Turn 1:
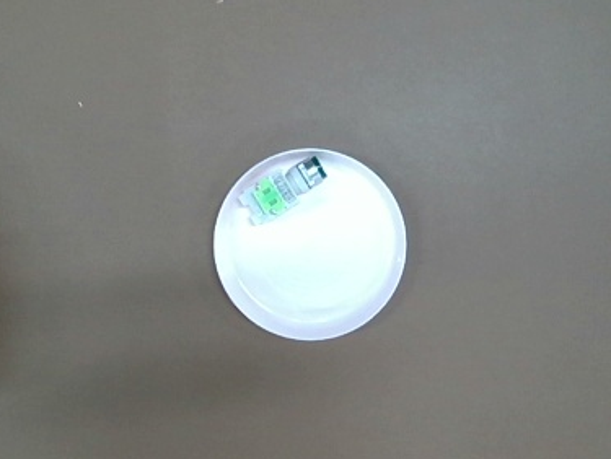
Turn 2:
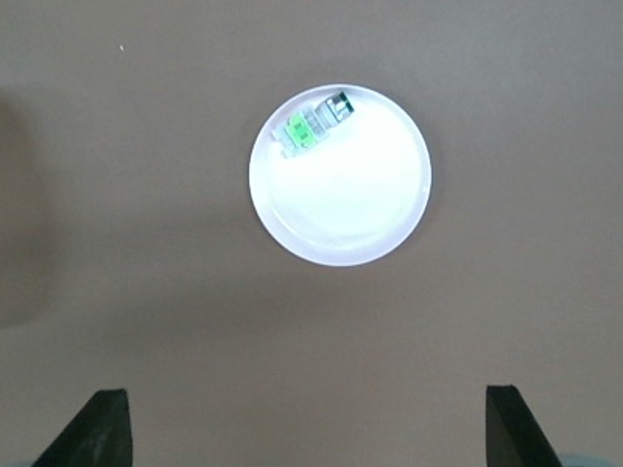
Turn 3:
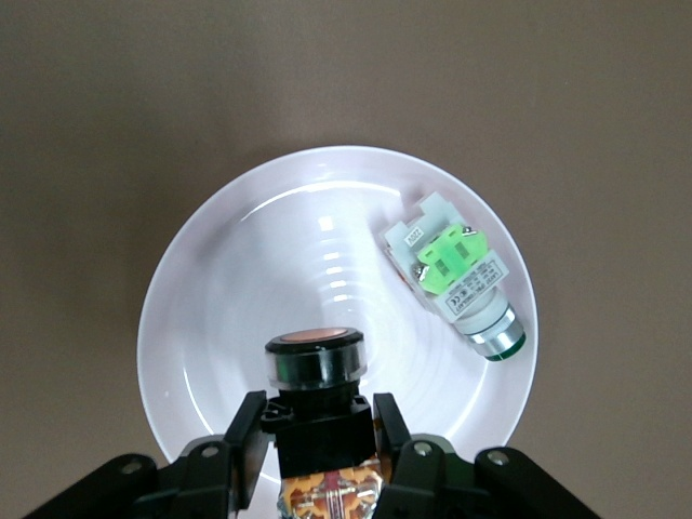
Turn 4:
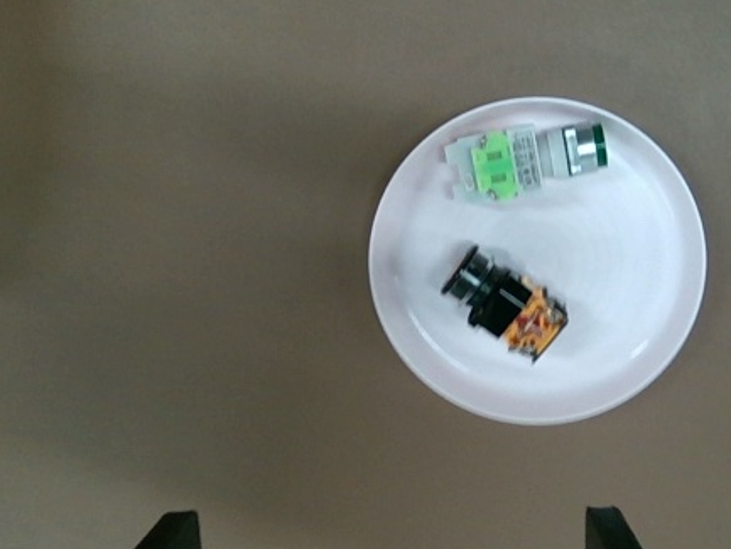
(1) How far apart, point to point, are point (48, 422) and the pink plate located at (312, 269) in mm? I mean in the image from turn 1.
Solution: 315
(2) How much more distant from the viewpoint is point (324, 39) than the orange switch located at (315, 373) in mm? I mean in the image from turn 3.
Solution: 56
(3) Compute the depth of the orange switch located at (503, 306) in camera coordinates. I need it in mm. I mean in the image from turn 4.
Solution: 349
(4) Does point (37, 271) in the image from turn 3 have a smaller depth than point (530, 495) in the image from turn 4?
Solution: Yep
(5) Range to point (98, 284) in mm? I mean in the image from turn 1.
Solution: 627
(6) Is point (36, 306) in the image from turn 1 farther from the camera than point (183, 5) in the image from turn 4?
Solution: Yep
